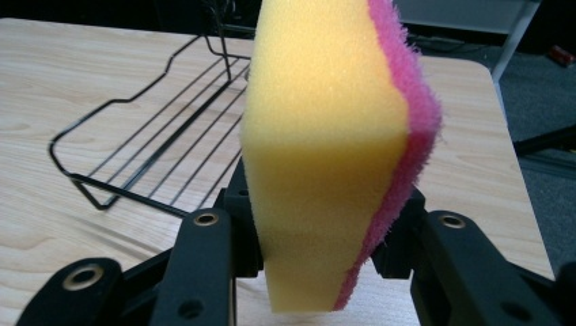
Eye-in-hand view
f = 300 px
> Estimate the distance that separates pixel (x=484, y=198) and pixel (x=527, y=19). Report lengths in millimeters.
1463 millimeters
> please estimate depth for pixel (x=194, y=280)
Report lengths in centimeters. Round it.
5 centimeters
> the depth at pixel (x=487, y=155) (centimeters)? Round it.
25 centimeters
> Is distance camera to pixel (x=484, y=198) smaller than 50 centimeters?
Yes
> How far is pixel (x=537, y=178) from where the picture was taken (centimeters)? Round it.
104 centimeters
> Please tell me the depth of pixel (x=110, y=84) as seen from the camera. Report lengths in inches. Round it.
14 inches
